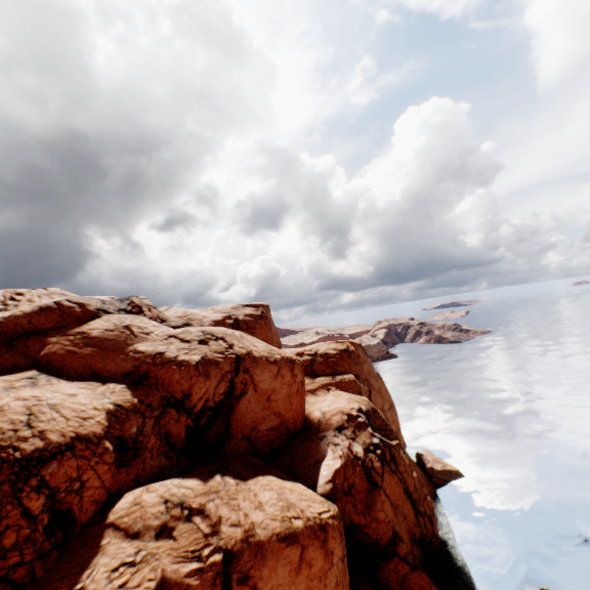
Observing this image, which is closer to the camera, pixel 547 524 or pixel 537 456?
pixel 547 524

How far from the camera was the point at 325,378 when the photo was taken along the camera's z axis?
160 feet

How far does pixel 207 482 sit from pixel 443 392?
72.3 m

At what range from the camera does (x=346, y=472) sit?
26194mm

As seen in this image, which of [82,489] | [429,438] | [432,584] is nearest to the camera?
[82,489]

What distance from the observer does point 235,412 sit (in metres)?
29.6

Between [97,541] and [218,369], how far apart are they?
1387 centimetres

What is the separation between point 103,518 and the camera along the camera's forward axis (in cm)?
1738

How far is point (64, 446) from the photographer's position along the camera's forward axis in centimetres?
1711

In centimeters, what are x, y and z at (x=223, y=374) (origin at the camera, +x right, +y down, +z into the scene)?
(-629, 714, 2869)

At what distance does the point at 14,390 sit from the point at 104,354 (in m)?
6.32

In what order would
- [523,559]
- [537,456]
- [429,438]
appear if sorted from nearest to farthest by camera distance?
[523,559] < [537,456] < [429,438]

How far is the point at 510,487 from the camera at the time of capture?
134 ft

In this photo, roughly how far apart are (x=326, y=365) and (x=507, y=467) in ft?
93.1

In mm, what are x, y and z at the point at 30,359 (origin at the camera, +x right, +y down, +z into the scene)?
(-20442, 5064, 25088)

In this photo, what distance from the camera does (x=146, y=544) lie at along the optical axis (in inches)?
646

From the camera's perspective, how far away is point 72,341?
87.7 ft

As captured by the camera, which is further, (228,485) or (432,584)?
(432,584)

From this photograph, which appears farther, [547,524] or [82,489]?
[547,524]

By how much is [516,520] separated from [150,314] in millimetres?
44950

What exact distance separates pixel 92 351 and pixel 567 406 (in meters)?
76.8

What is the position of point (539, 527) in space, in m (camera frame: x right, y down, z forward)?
(25.50, 24.41, 33.78)

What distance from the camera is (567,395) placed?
6481 cm
